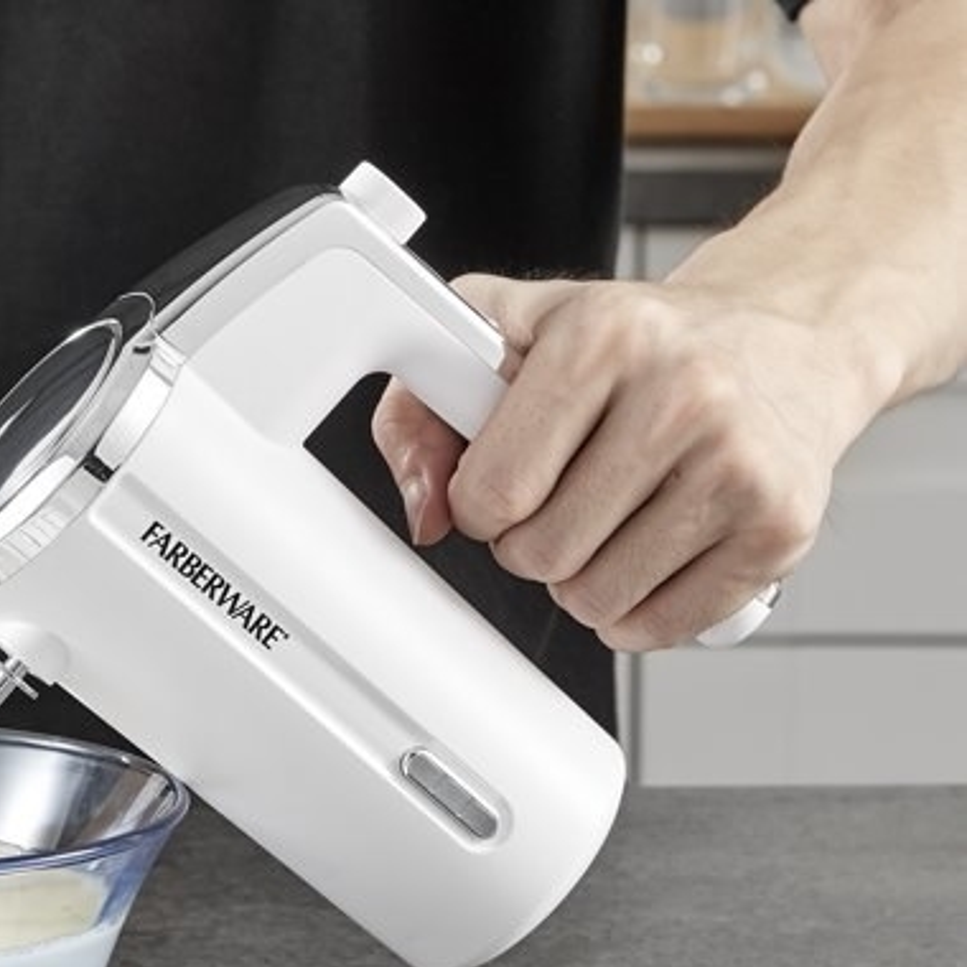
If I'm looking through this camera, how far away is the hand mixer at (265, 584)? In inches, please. 42.6 inches.
